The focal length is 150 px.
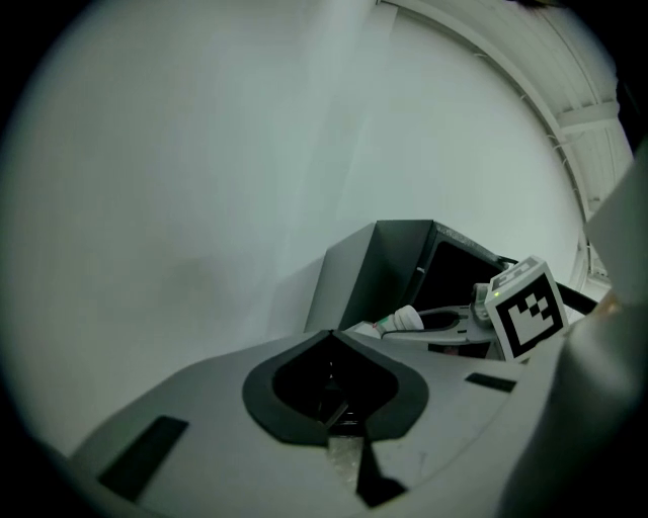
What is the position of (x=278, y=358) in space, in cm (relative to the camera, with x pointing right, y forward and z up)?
(-2.4, 6.7, -5.1)

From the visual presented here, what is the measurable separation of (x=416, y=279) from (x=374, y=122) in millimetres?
646

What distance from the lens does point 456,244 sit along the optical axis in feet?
0.94

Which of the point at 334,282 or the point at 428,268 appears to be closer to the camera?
the point at 428,268

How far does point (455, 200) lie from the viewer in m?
0.58

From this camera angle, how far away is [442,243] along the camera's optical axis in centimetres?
29.4

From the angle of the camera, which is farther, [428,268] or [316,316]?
[316,316]

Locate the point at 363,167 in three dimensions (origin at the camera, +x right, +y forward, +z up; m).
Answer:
(0.150, 0.553, 0.359)

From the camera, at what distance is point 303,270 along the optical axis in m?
0.58

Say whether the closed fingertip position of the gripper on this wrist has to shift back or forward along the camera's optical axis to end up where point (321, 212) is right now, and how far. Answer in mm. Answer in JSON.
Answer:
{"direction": "forward", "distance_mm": 431}

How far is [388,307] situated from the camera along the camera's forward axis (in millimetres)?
359

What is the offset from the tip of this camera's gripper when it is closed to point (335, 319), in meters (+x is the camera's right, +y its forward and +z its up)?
(0.036, 0.597, -0.251)

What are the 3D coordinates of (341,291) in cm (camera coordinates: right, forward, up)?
(6.8, 67.4, -15.9)

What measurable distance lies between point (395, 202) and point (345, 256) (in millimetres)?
310

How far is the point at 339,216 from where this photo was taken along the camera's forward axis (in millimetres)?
596

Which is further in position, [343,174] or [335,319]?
[335,319]

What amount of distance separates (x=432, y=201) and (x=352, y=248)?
42.9 cm

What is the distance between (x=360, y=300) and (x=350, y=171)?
0.50 m

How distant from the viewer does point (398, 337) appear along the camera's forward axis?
0.509 feet

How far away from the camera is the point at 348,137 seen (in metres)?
0.48

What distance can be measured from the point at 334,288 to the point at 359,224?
0.30 meters

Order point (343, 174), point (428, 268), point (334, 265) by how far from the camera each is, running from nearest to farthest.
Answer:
point (428, 268) < point (343, 174) < point (334, 265)

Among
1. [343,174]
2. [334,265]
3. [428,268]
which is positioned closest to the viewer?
[428,268]

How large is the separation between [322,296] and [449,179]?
2.682 ft

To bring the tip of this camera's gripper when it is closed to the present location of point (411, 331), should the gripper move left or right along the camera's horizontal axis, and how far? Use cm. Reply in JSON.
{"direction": "right", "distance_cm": 9.1}

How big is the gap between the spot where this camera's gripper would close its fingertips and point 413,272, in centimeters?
26.1

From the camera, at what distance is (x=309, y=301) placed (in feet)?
2.02
